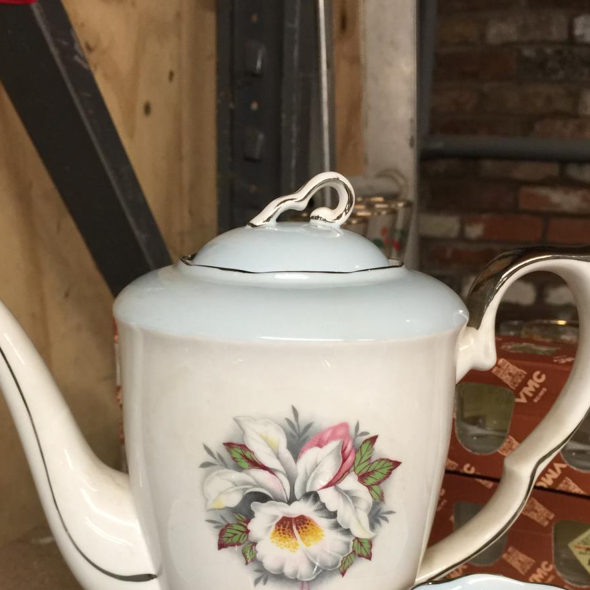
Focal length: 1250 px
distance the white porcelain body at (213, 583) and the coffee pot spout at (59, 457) 2.9 inches
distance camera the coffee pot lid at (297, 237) 15.7 inches
